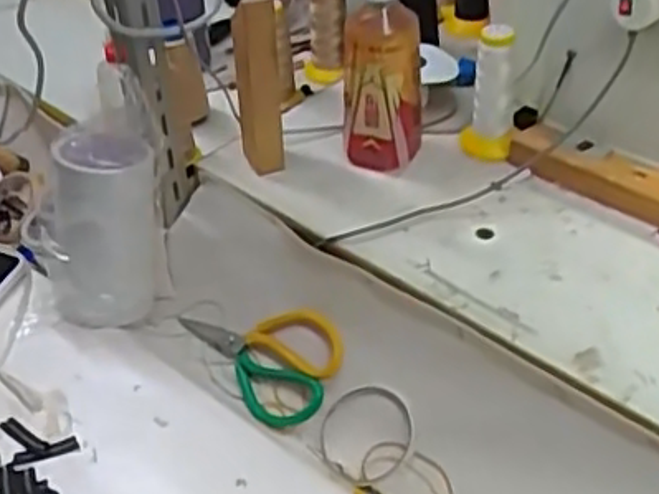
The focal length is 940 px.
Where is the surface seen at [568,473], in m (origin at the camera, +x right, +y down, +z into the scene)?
(0.173, 0.164, 0.702)

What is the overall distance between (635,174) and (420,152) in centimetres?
19.9

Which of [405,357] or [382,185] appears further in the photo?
[382,185]

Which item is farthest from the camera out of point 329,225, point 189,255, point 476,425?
point 189,255

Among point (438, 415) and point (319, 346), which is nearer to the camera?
point (438, 415)

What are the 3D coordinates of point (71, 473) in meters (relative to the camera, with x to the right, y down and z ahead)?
(-0.211, 0.185, 0.761)

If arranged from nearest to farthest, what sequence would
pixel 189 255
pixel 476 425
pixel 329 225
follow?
pixel 476 425, pixel 329 225, pixel 189 255

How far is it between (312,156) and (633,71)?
1.016ft

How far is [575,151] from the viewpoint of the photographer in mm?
859

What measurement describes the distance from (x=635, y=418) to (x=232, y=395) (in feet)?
1.169

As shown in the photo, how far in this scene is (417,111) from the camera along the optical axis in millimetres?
898

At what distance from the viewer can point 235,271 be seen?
896 mm

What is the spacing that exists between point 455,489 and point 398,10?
1.321ft

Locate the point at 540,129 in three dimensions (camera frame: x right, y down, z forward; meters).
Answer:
(0.202, -0.113, 0.913)

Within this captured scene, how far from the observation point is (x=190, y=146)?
0.964 meters

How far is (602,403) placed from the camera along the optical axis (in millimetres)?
684

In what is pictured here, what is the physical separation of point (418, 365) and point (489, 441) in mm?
82

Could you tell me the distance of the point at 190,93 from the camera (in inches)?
38.61

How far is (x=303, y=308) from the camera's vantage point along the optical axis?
0.854 metres

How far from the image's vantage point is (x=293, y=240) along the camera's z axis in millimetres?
849

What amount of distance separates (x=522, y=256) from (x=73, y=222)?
38.9 cm

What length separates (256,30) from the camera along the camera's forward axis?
2.688 ft
